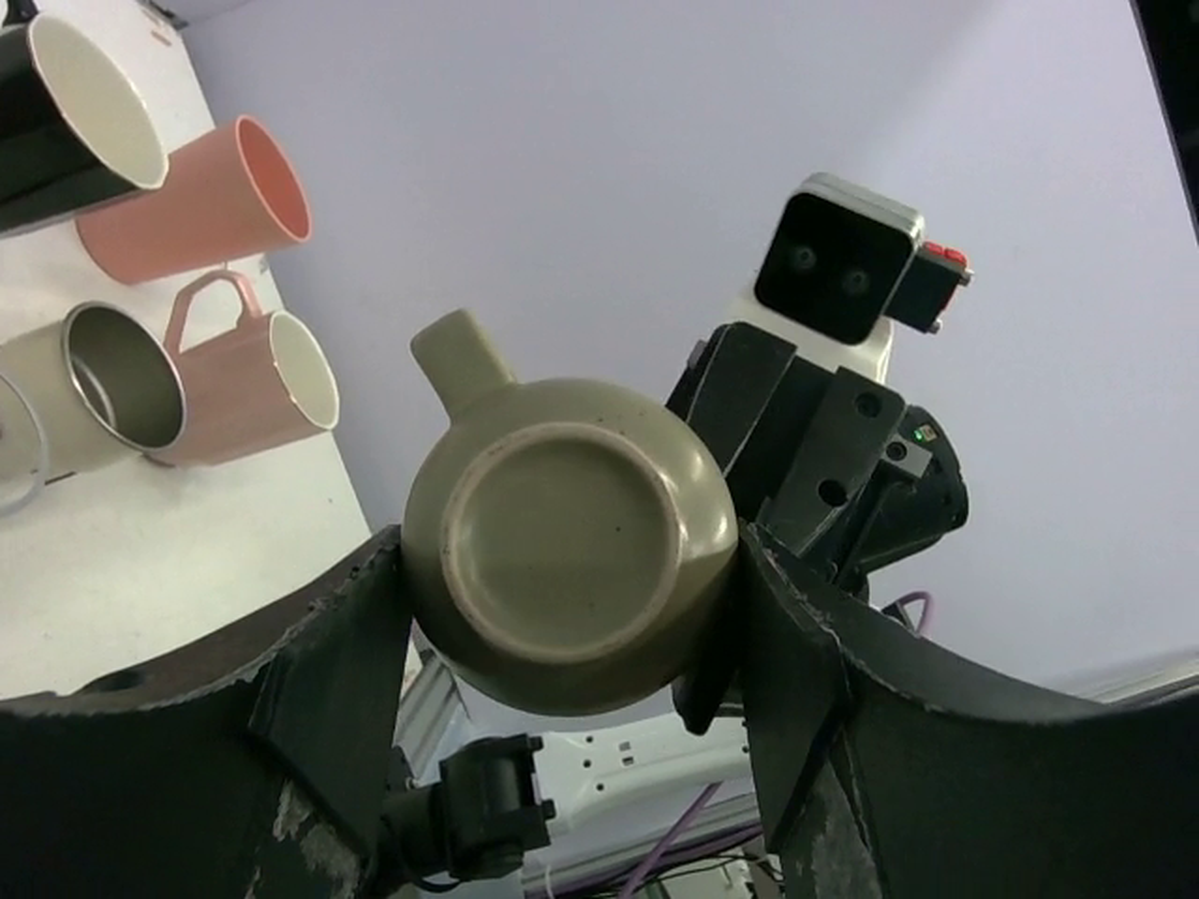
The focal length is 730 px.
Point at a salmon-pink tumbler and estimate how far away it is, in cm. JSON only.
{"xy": [231, 201], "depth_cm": 46.8}
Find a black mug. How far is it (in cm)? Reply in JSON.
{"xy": [81, 148], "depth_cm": 33.1}
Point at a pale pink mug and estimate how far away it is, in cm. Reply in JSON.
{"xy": [259, 384], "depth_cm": 44.6}
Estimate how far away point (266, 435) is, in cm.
46.8
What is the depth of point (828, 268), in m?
0.233
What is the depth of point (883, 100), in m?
0.781
